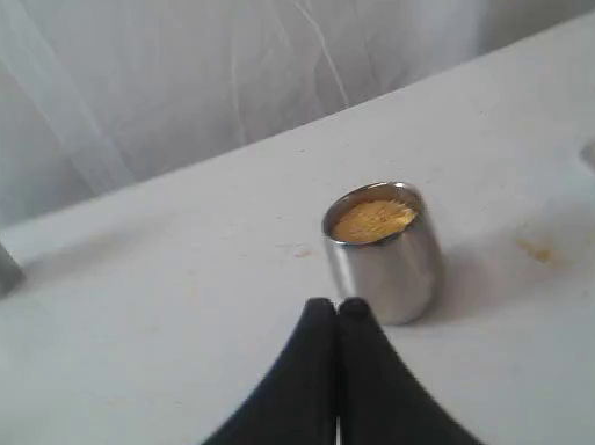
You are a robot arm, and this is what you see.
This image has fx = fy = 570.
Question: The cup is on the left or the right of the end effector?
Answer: right

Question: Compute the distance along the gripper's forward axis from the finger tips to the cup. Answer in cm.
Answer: 19.5

